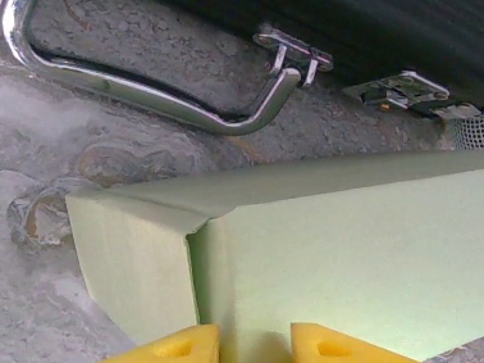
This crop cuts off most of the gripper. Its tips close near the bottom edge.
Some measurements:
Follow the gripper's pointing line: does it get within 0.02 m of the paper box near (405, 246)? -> no
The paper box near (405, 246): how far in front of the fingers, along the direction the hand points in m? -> 0.027 m
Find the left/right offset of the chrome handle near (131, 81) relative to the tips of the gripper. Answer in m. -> 0.043 m left
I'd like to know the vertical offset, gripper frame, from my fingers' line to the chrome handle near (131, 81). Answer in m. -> 0.021 m up
